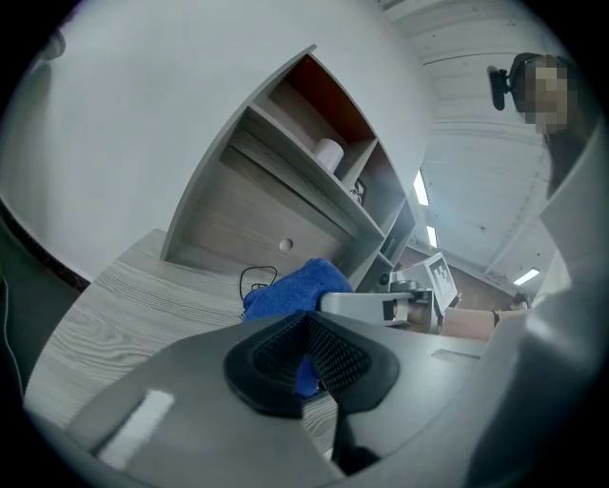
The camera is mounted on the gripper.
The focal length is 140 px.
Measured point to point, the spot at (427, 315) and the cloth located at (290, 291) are 0.156 m apart.
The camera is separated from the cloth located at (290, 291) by 0.144 m.
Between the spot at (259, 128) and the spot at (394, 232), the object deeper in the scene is the spot at (394, 232).
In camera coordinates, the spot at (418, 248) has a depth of 4.294 m.
